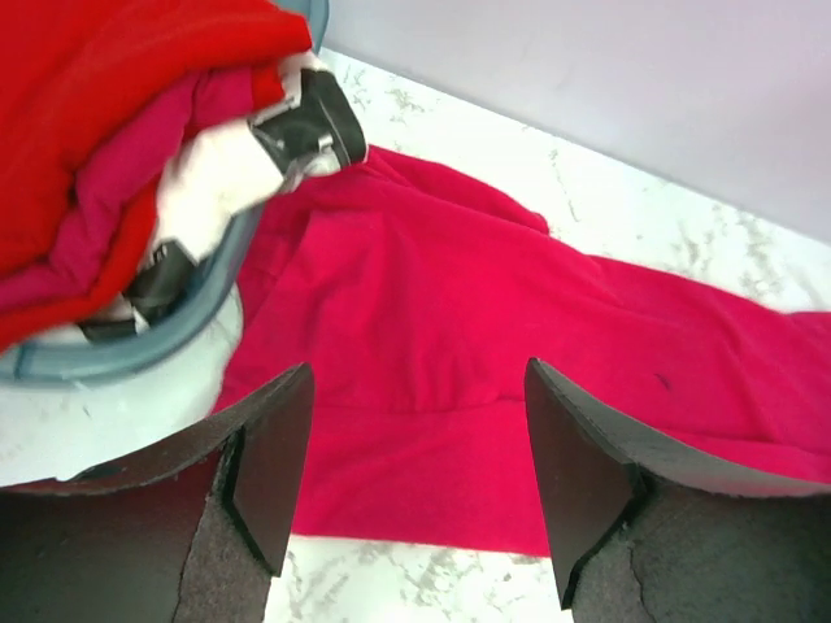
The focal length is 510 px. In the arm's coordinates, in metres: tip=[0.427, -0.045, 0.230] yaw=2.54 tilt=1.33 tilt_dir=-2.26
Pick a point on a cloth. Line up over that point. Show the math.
Cloth: pixel (396, 275)
Where the gripper would land: (320, 471)
Offset right in the picture ≈ 0.044 m
Offset up in the picture ≈ 0.144 m
Picture right, in the arm's axes = (cos(yaw), sin(yaw)) = (cos(2.54), sin(2.54)) = (-0.824, 0.566)
Picture up, in the arm's axes = (-sin(yaw), cos(yaw)) = (-0.566, -0.824)
Move = offset right · picture right + offset up · picture up = 0.044 · (-0.824, 0.566) + 0.144 · (-0.566, -0.824) = (-0.118, -0.094) m
New position = tip + move = (0.427, -0.045) + (-0.118, -0.094) = (0.309, -0.139) m
Length of the move = √((-0.118)² + (-0.094)²) = 0.151 m
Lined up to begin with (within 0.02 m)? 0.151 ≥ 0.02, so no
